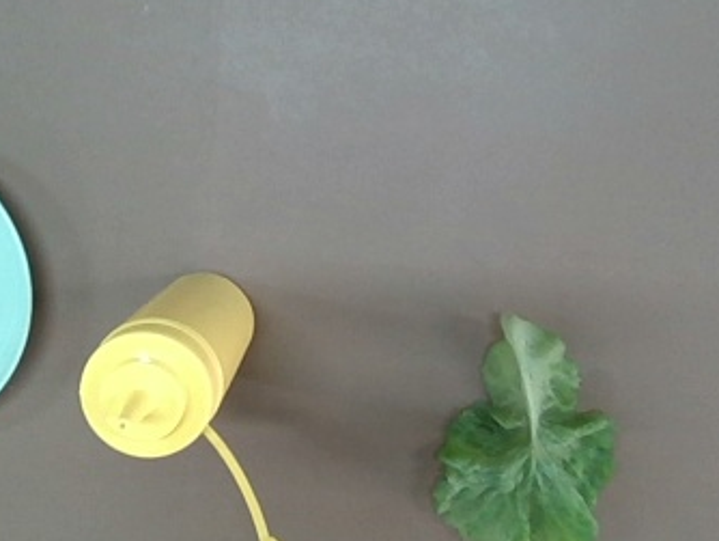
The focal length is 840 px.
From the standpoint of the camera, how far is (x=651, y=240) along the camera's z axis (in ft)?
1.724

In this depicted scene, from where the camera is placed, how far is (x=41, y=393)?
0.555m

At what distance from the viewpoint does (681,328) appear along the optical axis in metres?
0.534

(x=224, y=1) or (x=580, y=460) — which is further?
(x=580, y=460)

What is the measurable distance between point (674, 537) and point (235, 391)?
1.031ft

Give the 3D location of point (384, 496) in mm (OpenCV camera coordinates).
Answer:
(17, 154, 560)

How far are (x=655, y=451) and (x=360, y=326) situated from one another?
214mm

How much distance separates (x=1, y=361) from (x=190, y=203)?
16.1 cm

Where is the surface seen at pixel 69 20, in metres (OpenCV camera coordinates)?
(-0.177, -0.153, 0.515)

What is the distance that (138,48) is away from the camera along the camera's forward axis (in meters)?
0.517

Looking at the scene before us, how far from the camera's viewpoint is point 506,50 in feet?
1.670

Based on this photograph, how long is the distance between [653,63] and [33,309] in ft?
1.382

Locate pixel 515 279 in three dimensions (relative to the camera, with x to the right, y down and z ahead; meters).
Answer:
(0.100, 0.006, 0.533)

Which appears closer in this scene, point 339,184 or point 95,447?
point 339,184

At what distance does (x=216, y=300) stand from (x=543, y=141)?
22.2 centimetres

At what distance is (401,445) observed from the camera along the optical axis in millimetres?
553

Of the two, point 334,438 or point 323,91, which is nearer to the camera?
point 323,91

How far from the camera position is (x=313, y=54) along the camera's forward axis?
0.513 m

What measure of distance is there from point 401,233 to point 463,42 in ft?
0.401

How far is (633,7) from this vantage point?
19.78 inches

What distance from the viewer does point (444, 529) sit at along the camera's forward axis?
56.3 centimetres
